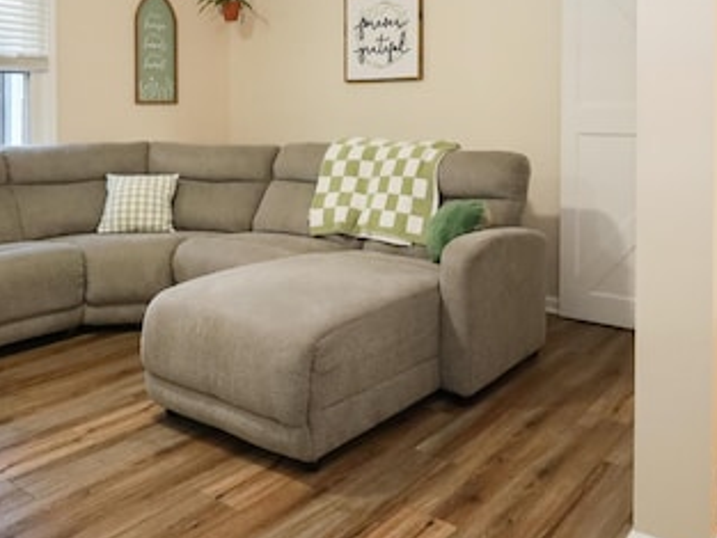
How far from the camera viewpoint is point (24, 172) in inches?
154

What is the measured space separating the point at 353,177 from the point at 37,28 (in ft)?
7.04

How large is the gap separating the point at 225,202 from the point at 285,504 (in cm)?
245

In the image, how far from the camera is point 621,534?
1842mm

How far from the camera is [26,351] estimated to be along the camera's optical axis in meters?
3.38

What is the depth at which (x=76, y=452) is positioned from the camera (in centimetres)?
239

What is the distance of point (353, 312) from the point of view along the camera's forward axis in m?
2.27

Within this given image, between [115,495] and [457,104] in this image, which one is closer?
[115,495]

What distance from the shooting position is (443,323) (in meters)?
2.64

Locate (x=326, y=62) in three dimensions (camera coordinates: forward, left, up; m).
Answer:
(4.59, 0.20, 1.36)

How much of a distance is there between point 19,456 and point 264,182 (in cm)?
224

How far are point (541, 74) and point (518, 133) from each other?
34 centimetres

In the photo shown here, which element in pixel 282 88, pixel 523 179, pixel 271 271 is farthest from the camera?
pixel 282 88

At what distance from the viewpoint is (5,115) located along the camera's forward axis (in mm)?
4242

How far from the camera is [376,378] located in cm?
235

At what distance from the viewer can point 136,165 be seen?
434 centimetres

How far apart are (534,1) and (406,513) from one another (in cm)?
279

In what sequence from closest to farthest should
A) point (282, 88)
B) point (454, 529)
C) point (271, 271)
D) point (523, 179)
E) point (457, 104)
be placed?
point (454, 529)
point (271, 271)
point (523, 179)
point (457, 104)
point (282, 88)

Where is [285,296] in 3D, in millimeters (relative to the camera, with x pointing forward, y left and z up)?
(2384, 236, -82)

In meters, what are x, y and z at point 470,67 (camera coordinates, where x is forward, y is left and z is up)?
(3.94, -0.64, 1.15)

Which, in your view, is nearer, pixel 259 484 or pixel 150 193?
pixel 259 484

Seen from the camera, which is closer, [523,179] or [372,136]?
[523,179]

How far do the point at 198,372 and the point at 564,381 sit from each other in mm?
1442
